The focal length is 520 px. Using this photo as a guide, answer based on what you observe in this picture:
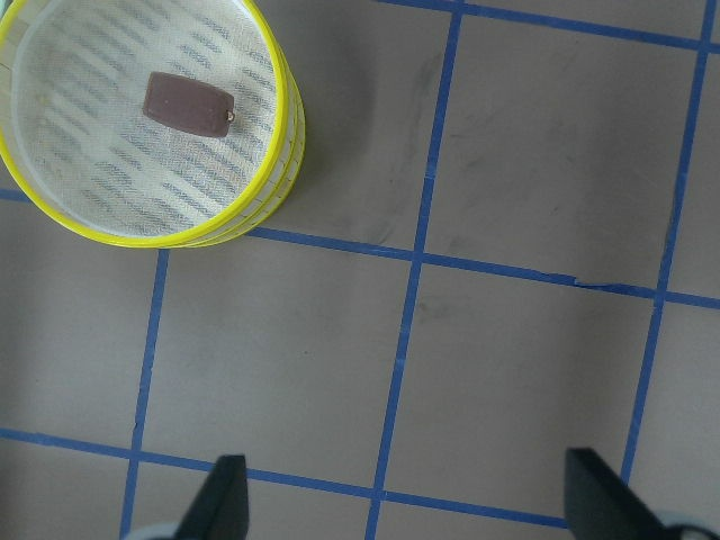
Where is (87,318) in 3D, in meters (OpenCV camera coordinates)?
(-0.273, 0.051, 0.506)

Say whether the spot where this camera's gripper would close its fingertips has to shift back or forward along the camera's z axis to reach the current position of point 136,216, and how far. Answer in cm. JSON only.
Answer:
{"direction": "forward", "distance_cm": 25.1}

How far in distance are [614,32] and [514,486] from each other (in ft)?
1.456

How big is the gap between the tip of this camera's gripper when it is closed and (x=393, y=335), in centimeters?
34.3

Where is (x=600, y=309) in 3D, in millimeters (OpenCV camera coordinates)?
(223, 42, 498)

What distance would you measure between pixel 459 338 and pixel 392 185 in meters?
0.161

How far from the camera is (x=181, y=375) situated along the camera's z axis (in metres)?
0.508

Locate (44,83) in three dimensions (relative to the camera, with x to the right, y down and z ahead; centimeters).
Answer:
(-25.0, -14.2, 40.1)

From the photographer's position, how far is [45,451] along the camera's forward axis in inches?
20.26

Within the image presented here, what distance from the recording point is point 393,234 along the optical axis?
49.7cm

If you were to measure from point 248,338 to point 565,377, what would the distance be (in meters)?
0.309

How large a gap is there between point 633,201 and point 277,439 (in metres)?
0.412

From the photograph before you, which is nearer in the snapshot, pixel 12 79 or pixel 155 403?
pixel 12 79

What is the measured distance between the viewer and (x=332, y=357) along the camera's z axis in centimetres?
50.4

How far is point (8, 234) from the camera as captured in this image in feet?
1.650

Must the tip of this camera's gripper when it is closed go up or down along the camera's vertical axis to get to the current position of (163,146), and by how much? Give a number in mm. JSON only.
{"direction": "up", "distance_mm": 155}

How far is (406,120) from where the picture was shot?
49.0cm

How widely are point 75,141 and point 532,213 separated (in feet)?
1.306

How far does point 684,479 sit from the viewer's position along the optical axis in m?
0.505

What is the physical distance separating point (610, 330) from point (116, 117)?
1.558ft

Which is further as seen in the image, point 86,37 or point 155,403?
point 155,403

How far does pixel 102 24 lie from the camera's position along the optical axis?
403mm

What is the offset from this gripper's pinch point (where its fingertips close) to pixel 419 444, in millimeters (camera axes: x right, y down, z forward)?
(40, 114, 348)

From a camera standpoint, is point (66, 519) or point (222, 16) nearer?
point (222, 16)

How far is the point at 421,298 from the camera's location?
0.500 m
